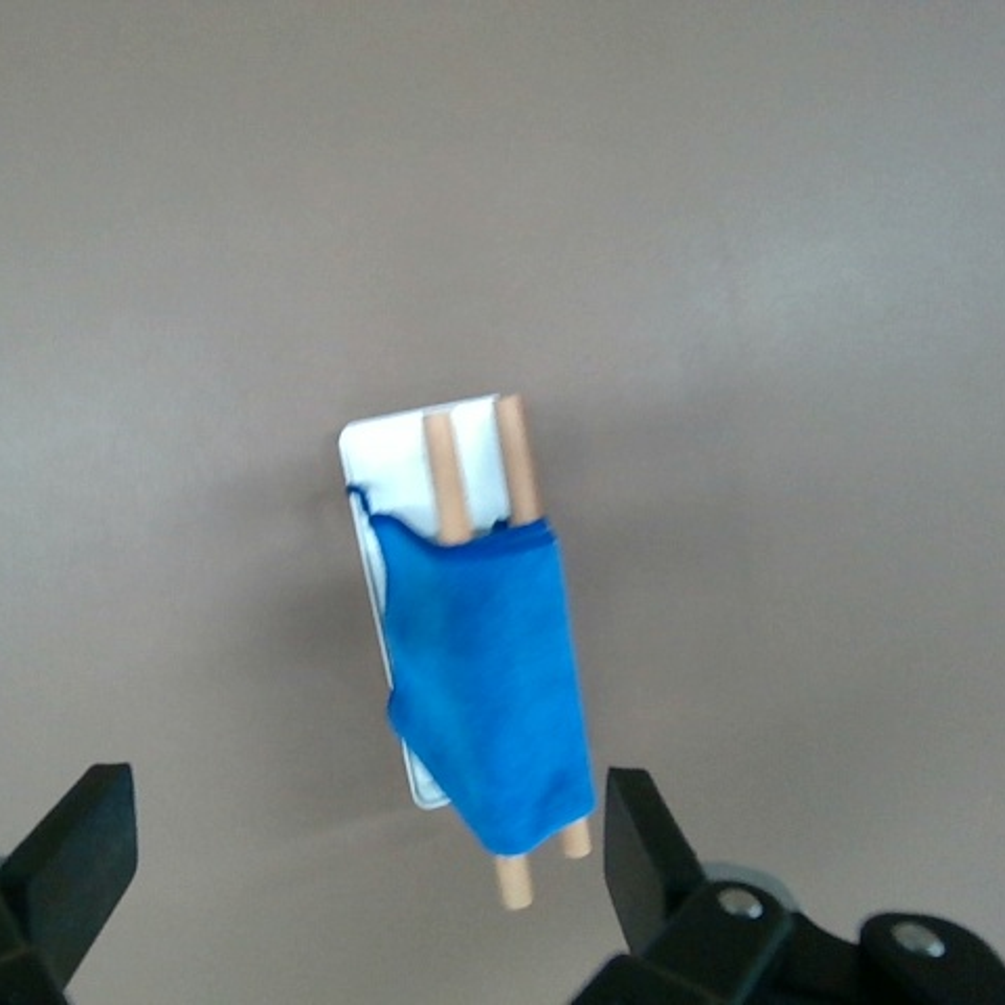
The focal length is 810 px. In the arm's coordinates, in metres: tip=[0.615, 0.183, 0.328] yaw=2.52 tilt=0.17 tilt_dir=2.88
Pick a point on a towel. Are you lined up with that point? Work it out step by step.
Towel: at (486, 706)
Spot straight below the gripper: (320, 599)
Error right in the picture ≈ 0.072 m
Error up in the picture ≈ -0.035 m
Picture right, in the arm's axes = (cos(yaw), sin(yaw)) = (cos(2.52), sin(2.52)) = (-0.813, 0.582)
Picture up, in the arm's axes = (-sin(yaw), cos(yaw)) = (-0.582, -0.813)
Move = error right × picture right + error up × picture up = 0.072 × (-0.813, 0.582) + (-0.035) × (-0.582, -0.813) = (-0.038, 0.070) m
New position = tip + move = (0.615, 0.183) + (-0.038, 0.070) = (0.577, 0.253) m
Length of the move = √((-0.038)² + 0.070²) = 0.080 m
Lined up (within 0.02 m)? 0.080 ≥ 0.02, so no
